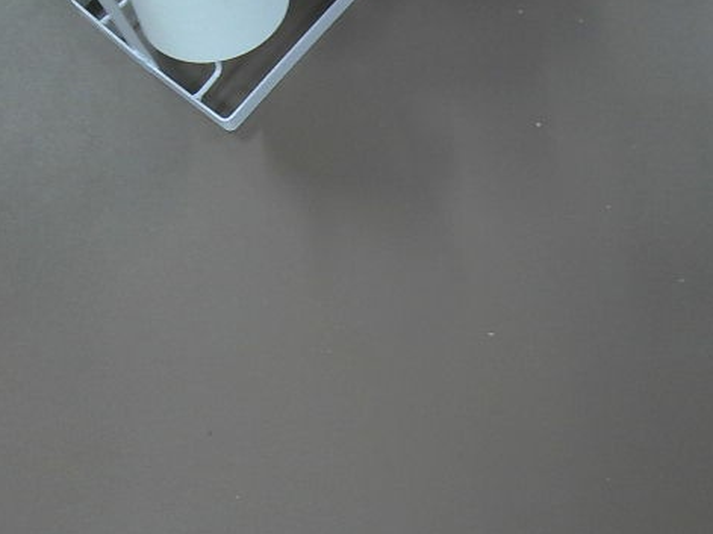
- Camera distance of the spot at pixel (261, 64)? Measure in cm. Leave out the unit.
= 41.5
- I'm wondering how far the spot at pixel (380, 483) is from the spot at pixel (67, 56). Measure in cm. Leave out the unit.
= 30.2
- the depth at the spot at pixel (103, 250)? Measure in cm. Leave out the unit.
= 39.8
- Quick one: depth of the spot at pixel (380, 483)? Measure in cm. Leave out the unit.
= 36.1
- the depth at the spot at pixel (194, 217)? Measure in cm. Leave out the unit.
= 40.0
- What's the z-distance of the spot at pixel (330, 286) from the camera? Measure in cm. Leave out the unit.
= 38.7
